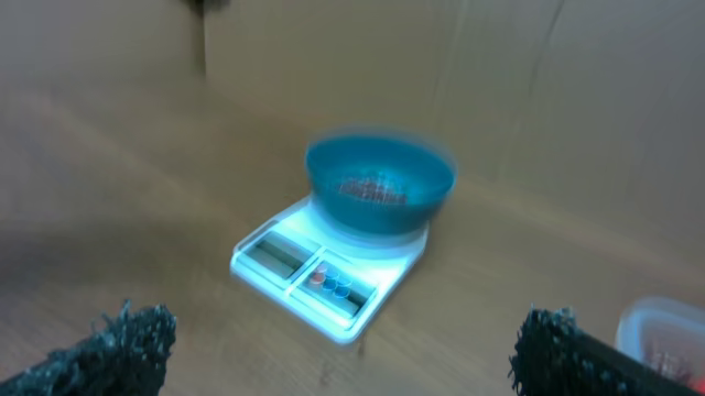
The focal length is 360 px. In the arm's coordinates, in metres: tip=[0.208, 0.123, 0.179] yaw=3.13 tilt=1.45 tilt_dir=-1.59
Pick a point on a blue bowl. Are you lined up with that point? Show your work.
Blue bowl: at (380, 175)
Where the gripper would land, going straight down: below the image
Gap right in the image ~ 0.057 m
Gap up in the image ~ 0.359 m
Image right, in the arm's axes = (cos(yaw), sin(yaw)) = (cos(3.13), sin(3.13)) = (-1.000, 0.012)
Image up, in the arm's axes = (-sin(yaw), cos(yaw)) = (-0.012, -1.000)
Move = gap right * image right + gap up * image up = 0.057 * (-1.000, 0.012) + 0.359 * (-0.012, -1.000) = (-0.061, -0.358) m
Goal = tip + move = (0.208, 0.123) + (-0.061, -0.358) = (0.147, -0.235) m
Length of the move = sqrt((-0.061)**2 + (-0.358)**2) = 0.363 m
Lined up (within 0.02 m)? 0.363 >= 0.02, so no
